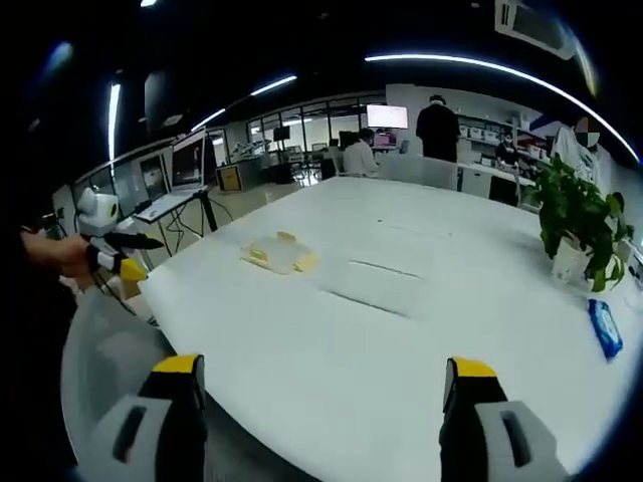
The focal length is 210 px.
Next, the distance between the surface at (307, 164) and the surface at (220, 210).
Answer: 2.613 m
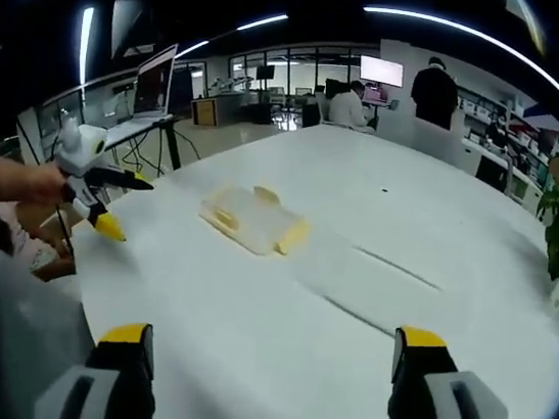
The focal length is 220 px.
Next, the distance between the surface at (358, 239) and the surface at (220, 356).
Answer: 0.257 m
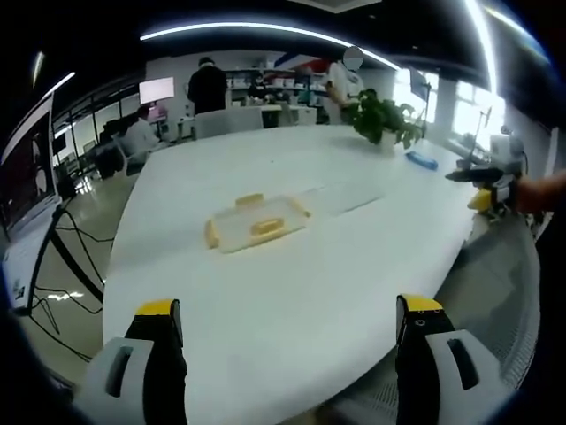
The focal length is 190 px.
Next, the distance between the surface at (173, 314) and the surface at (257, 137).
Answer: 0.976 m
